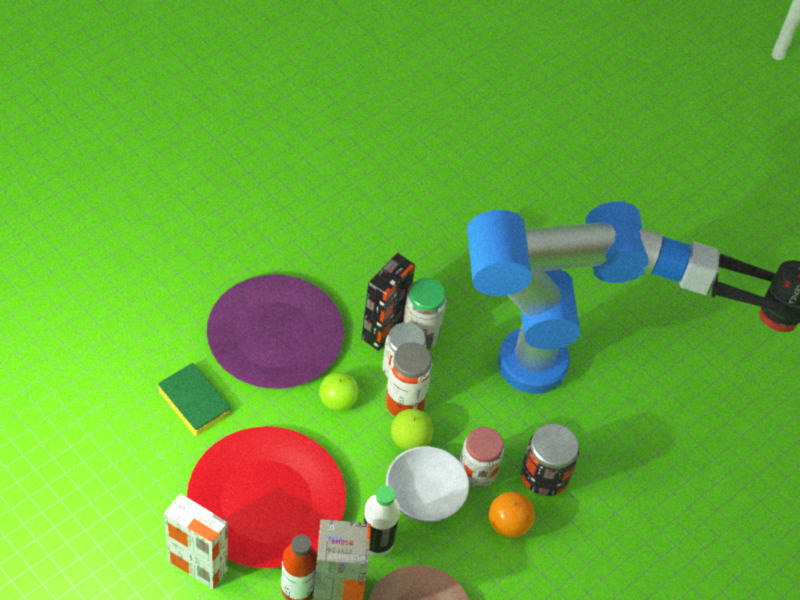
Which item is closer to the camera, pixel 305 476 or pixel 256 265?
pixel 305 476

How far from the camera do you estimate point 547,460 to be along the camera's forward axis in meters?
2.623

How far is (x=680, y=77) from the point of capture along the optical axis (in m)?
3.294

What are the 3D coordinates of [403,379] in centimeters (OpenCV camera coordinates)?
(0.6, 13.4, 266.4)

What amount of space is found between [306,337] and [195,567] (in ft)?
1.650

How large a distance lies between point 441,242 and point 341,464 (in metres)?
0.516

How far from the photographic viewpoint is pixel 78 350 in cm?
279.3

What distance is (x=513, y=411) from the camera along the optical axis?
110.27 inches

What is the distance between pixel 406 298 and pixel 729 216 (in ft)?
2.340

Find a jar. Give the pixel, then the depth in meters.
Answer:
(482,456), 2.627 meters

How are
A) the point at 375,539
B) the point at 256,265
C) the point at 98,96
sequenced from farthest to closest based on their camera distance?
the point at 98,96 > the point at 256,265 > the point at 375,539

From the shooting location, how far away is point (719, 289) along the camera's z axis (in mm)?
2684

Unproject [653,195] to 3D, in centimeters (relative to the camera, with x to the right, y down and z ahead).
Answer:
(49.8, -20.5, 310.8)

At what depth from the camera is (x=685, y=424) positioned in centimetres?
281.7

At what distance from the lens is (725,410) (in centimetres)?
284.1

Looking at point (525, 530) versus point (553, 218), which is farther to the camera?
point (553, 218)

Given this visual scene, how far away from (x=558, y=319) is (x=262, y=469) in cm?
56.1

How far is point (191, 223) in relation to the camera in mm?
2972
